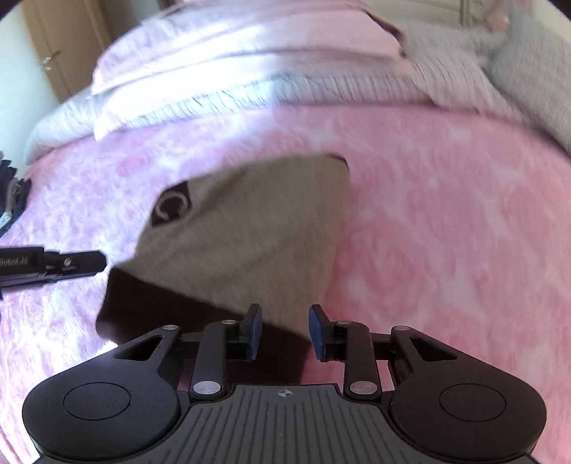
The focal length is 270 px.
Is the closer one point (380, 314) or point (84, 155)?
point (380, 314)

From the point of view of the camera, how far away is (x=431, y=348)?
74 millimetres

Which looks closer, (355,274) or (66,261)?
(66,261)

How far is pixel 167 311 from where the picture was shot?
0.694 feet

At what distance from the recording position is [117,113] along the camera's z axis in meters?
0.515

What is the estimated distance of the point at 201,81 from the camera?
0.477m

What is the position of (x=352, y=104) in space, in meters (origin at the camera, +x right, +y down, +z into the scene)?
(0.136, -0.303, 0.497)

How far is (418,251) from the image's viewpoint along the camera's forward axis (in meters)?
0.275

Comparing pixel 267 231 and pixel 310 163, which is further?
pixel 310 163

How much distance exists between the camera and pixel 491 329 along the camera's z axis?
204 millimetres

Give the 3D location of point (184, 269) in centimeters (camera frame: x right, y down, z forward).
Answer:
(-9.6, 2.0, 23.5)

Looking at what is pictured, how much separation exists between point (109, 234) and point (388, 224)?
41.2 centimetres

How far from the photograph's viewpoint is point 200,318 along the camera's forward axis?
0.207m

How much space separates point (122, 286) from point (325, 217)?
0.216 m

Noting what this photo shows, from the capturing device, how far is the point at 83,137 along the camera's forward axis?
693 millimetres

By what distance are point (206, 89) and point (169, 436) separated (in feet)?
2.004

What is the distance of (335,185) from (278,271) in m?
0.130
